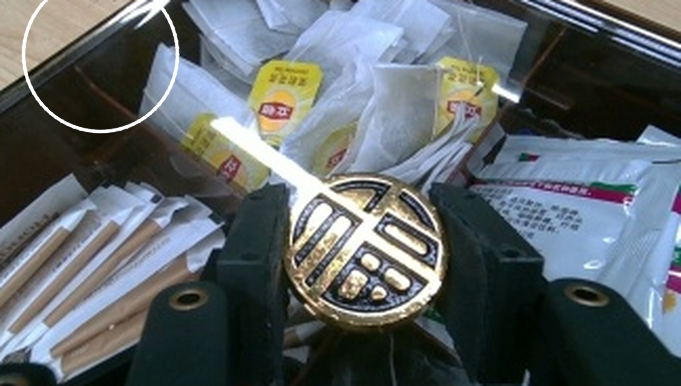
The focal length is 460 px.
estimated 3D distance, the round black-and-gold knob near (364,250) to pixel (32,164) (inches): 5
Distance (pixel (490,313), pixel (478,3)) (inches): 6
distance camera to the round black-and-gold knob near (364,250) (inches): 4
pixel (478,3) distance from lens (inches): 7
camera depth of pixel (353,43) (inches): 6
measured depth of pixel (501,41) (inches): 7
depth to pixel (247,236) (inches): 3
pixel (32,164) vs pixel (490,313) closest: pixel (490,313)
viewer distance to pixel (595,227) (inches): 5
